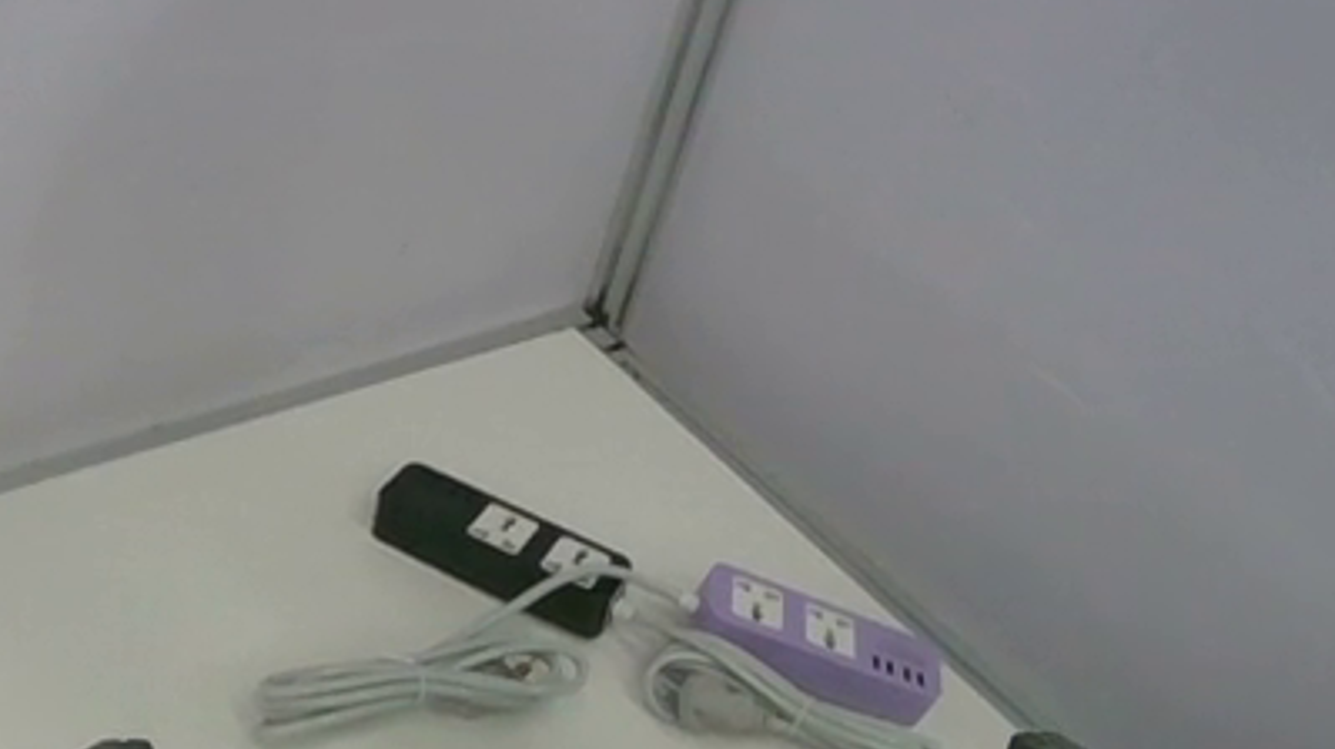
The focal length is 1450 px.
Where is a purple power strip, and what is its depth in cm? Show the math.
Pixel: (864, 667)
Edges: (701, 602), (938, 695)
Span in the image = √((938 - 701)² + (695 - 602)²) = 255 px
True span ≈ 15.7 cm
Depth = focal length × true span / span in the image = 1450 × 15.7 / 255 = 89.3 cm
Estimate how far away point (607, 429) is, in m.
1.029
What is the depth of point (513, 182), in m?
1.014
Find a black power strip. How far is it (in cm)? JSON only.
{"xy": [453, 526], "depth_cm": 87.0}
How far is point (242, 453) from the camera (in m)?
0.913
